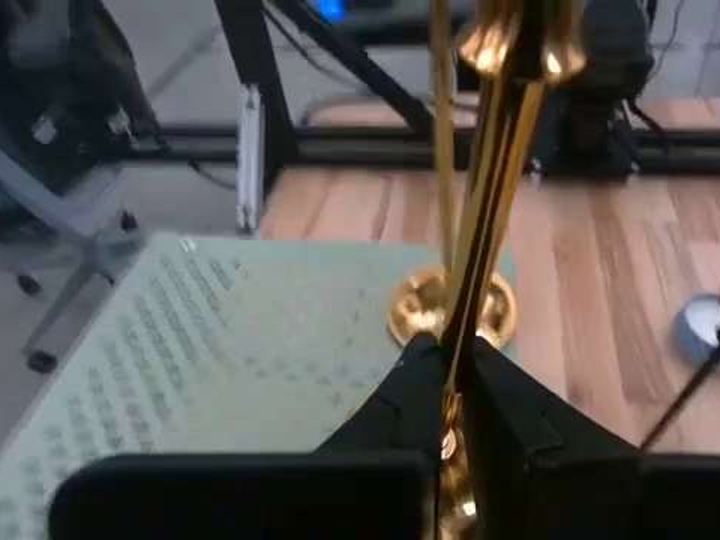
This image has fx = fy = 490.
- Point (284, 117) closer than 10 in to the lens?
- No
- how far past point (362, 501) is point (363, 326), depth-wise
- 8.6 in
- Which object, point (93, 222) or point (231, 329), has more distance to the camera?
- Point (93, 222)
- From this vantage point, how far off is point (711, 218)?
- 18.4 in
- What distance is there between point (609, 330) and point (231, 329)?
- 12.4 in
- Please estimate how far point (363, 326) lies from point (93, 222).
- 48.9 in
